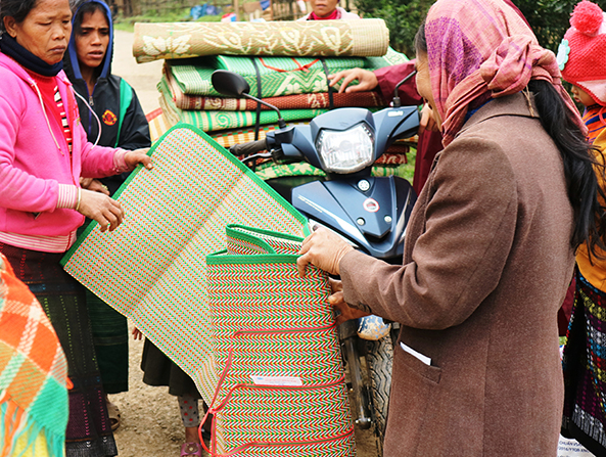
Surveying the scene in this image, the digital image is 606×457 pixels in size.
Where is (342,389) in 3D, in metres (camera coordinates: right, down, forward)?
(0.12, 0.48, 2.00)

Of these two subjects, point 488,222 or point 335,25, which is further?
point 335,25

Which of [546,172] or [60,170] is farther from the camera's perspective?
[60,170]

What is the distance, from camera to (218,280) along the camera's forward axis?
2030mm

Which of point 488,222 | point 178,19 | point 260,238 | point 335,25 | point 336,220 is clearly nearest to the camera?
point 488,222

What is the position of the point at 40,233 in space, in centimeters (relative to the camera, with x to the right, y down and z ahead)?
(-99, 2, 252)

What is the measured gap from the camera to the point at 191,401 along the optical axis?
3.14 meters

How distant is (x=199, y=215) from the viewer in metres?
2.55

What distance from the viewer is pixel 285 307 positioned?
1.92 meters

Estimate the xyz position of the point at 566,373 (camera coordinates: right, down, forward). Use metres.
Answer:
(0.97, 0.53, 2.42)

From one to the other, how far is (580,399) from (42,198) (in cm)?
205

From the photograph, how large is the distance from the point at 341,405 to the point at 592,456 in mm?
1124

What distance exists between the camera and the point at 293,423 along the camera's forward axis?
2.01m

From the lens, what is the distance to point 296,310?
1.92m

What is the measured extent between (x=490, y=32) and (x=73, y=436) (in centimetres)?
224

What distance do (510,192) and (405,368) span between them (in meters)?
0.53

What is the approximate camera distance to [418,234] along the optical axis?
5.26ft

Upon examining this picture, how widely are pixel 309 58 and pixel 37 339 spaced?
2.60m

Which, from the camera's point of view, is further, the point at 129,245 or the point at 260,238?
the point at 129,245

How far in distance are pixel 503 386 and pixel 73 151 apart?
192 centimetres

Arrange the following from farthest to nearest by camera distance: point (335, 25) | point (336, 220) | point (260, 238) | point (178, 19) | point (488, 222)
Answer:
point (178, 19) > point (335, 25) > point (336, 220) > point (260, 238) > point (488, 222)

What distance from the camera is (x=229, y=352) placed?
2053 mm

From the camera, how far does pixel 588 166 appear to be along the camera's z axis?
5.07ft
